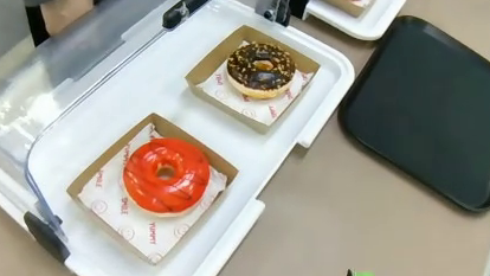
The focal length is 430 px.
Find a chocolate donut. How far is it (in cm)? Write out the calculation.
Location: (260, 70)
Endpoints: (227, 70), (295, 70)
Size in the image = 295 - 227 = 68 px
True size: about 9.3 cm
Distance = focal length * true size / size in the image = 430 * 9.3 / 68 = 58.8 cm
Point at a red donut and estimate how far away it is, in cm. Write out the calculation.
Location: (166, 174)
Endpoints: (123, 176), (208, 176)
Size in the image = 208 - 123 = 85 px
True size: about 9.3 cm
Distance = focal length * true size / size in the image = 430 * 9.3 / 85 = 47.0 cm
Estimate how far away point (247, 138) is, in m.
0.526
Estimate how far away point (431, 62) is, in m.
0.648
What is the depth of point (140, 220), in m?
0.463
